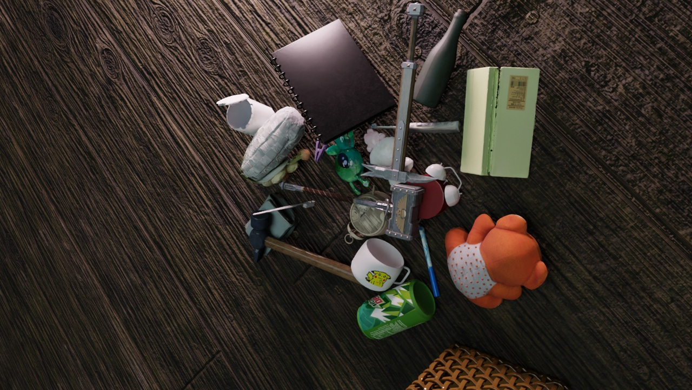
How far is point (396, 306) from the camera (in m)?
0.950
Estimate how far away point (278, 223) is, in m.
1.144
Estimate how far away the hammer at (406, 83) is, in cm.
89.1
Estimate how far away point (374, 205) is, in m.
0.968
